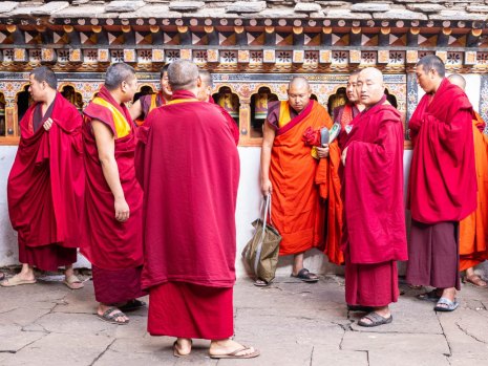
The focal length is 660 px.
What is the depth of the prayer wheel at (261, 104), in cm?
602.7
